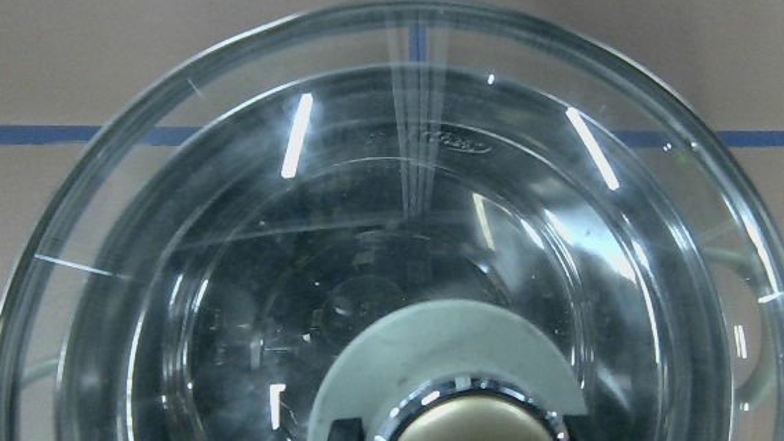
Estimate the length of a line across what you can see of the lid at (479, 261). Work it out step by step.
Actual size ≈ 25.6 cm
Opposite edges: (7, 292), (780, 242)
Apparent size = √((780 - 7)² + (292 - 242)²) = 775 px
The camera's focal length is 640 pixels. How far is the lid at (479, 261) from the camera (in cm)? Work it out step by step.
Depth = focal length × actual size / apparent size = 640 × 25.6 / 775 = 21.1 cm
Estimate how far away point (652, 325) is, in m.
0.23
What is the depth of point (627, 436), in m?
0.24
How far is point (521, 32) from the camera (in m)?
0.22
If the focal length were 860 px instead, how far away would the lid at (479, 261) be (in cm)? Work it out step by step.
Depth = focal length × actual size / apparent size = 860 × 25.6 / 775 = 28.4 cm
